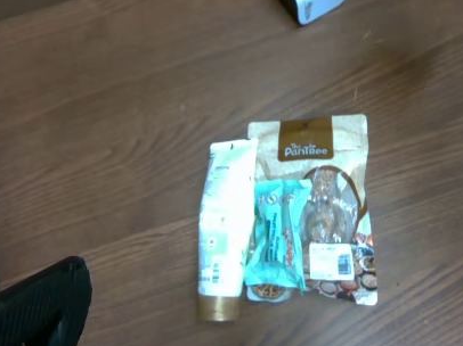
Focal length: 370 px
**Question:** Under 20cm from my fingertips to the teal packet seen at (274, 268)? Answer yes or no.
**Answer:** no

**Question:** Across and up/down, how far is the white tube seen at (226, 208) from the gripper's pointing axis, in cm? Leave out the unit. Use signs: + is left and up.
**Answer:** (6.4, -19.0)

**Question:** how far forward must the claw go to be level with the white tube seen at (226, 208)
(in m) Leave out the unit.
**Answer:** 0.297

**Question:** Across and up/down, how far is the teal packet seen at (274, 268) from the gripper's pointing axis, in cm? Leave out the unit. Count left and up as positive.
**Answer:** (0.6, -23.6)

